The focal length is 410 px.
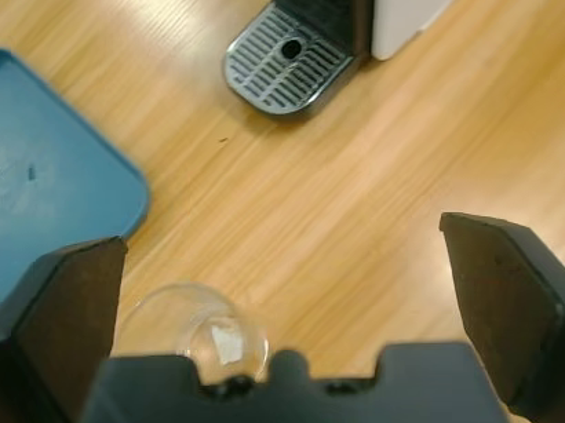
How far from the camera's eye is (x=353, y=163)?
1.044 ft

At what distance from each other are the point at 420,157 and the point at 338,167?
61 millimetres

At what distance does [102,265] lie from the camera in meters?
0.106

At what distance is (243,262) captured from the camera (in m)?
0.306

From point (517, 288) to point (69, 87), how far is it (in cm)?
40.0

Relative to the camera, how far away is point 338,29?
0.309m

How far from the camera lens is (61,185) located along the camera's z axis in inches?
13.68

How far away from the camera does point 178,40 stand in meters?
0.379

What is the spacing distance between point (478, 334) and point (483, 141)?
24.7 cm

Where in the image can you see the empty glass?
(196,329)

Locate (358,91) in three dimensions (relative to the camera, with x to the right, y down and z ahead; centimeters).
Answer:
(6.0, -9.3, 33.7)

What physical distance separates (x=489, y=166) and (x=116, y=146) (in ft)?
0.965

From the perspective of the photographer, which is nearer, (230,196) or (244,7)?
(230,196)

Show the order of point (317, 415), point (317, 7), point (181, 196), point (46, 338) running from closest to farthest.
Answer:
point (317, 415), point (46, 338), point (317, 7), point (181, 196)

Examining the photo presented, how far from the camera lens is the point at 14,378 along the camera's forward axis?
0.072 metres

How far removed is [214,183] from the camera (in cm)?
33.0

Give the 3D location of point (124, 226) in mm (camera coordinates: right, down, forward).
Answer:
(-125, 12, 325)

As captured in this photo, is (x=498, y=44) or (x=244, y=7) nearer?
(x=498, y=44)
